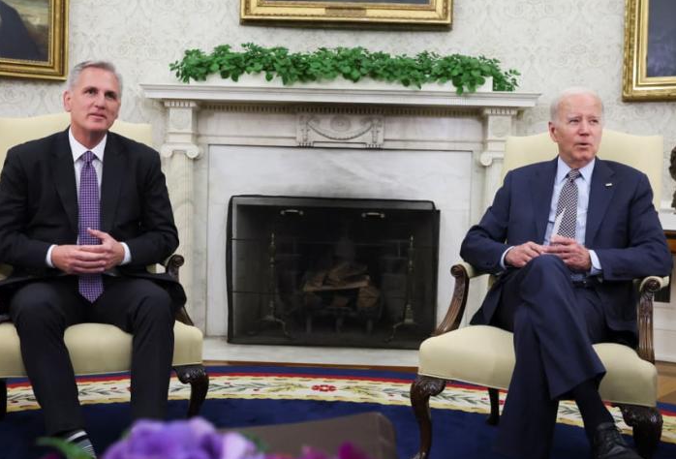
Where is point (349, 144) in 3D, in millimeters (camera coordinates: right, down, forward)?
(78, -587, 4823)

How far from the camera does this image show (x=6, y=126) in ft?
10.3

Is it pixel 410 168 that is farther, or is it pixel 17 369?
pixel 410 168

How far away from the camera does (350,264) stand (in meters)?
4.89

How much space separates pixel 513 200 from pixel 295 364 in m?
1.99

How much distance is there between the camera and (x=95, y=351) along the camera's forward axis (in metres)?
2.46

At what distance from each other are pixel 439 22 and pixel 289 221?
5.79 feet

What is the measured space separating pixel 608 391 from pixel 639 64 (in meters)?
3.16

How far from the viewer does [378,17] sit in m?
4.97

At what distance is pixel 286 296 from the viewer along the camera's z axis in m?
4.93

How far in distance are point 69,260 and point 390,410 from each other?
5.47ft

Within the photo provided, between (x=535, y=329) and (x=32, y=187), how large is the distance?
1949mm

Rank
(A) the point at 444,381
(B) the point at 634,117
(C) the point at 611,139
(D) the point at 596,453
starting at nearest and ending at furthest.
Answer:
(D) the point at 596,453 < (A) the point at 444,381 < (C) the point at 611,139 < (B) the point at 634,117

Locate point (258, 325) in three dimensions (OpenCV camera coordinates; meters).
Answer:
(-0.56, 0.68, 4.93)

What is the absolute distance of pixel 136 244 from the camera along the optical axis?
2738mm

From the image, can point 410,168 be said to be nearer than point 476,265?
No

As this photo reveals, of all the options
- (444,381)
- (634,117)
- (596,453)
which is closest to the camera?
(596,453)

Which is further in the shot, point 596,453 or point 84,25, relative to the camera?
point 84,25

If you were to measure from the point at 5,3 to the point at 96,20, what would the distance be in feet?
1.92

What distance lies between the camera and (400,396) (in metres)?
3.64

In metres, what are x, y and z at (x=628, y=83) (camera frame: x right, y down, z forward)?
(1.99, -1.00, 4.72)

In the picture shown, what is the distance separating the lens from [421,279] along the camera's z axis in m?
4.87

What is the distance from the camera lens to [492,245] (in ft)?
9.02
